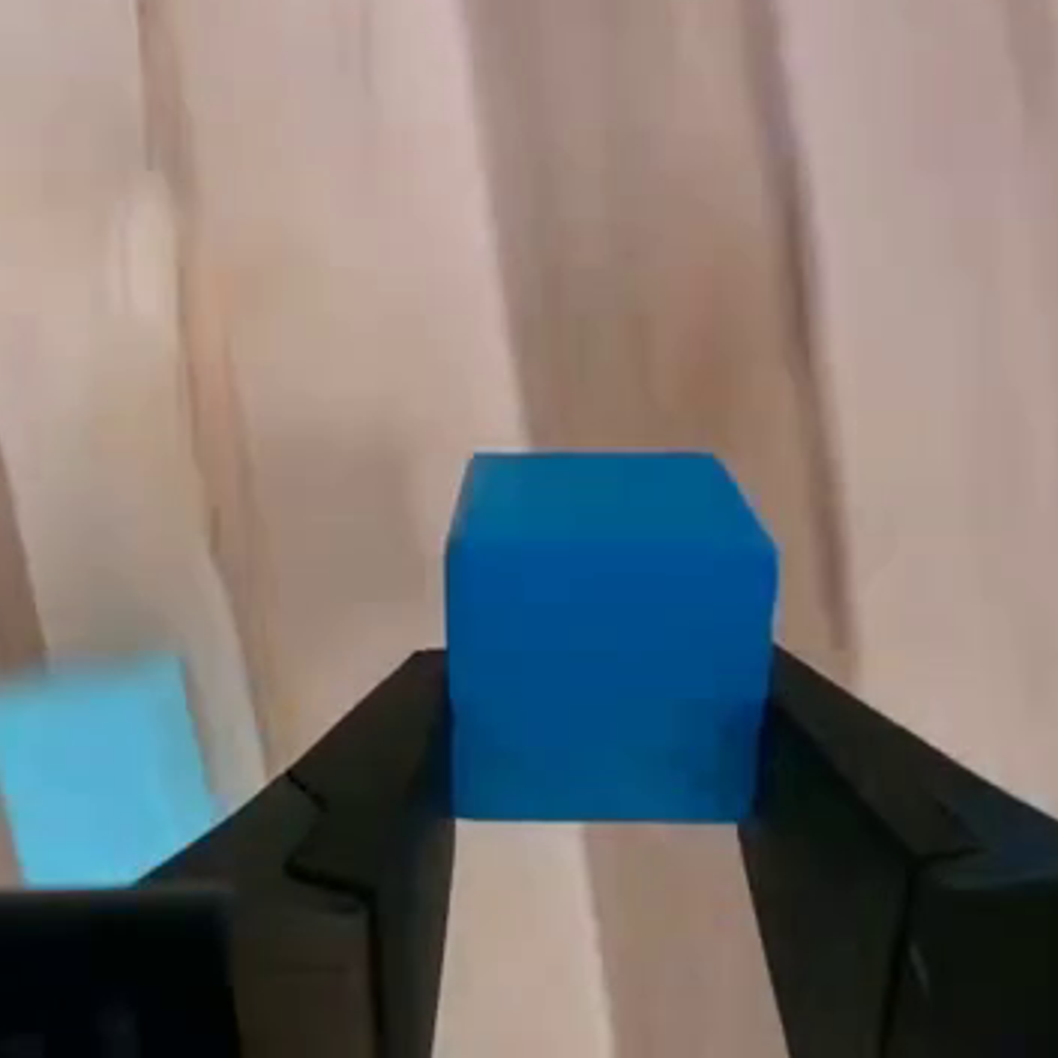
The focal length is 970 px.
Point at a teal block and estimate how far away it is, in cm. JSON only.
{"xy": [91, 738], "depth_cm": 15.5}
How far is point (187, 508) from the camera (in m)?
0.16
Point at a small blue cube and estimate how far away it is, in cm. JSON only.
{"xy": [609, 546], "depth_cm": 8.8}
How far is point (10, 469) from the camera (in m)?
0.17
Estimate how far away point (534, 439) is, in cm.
15.0
